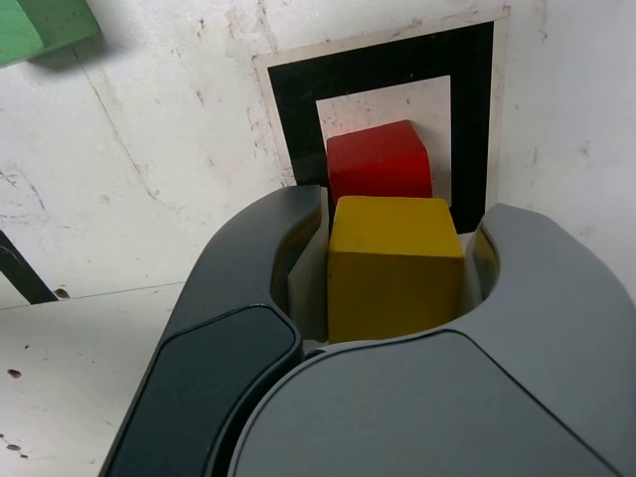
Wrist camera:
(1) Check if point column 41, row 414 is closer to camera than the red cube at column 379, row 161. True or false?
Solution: false
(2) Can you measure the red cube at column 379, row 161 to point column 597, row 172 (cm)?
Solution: roughly 13 cm
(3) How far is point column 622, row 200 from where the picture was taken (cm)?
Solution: roughly 21 cm
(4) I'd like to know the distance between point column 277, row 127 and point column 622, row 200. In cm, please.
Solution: roughly 19 cm
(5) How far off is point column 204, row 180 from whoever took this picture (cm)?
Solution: roughly 20 cm
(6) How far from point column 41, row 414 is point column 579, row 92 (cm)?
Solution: roughly 44 cm
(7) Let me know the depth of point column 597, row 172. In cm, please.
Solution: roughly 20 cm
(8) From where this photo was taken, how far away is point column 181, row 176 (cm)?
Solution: roughly 20 cm
